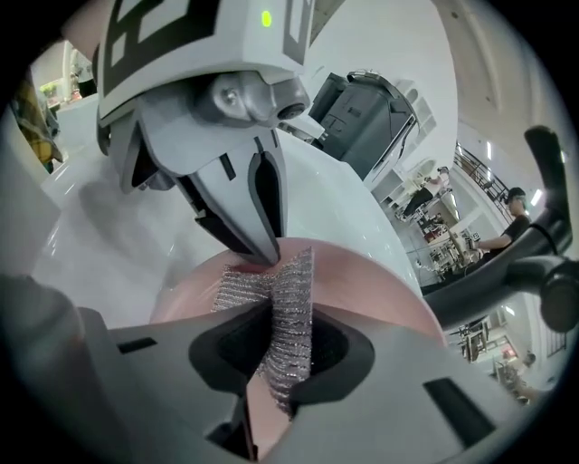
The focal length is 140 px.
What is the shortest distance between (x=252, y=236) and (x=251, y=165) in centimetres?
4.3

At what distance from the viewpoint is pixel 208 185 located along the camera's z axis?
0.187 ft

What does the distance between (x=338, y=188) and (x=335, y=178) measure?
28 mm

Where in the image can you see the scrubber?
(294, 281)

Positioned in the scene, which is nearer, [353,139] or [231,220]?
[231,220]

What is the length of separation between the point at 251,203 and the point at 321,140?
121.1 cm

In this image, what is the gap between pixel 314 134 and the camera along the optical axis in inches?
20.78

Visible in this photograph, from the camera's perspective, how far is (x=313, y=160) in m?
0.243

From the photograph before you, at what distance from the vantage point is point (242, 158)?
6.5 cm

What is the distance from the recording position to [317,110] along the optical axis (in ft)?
3.489

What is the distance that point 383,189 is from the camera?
2.085 meters

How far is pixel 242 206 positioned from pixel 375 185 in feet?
4.681

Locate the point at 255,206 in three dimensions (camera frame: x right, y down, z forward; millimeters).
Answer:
(-19, -17, 81)

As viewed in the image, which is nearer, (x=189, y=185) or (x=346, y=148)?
(x=189, y=185)

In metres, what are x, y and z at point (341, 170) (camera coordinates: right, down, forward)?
(0.121, -0.139, 0.275)

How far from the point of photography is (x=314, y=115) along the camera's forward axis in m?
1.103

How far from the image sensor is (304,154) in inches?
9.44

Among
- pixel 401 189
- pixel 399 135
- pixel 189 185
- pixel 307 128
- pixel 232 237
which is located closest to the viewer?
pixel 189 185
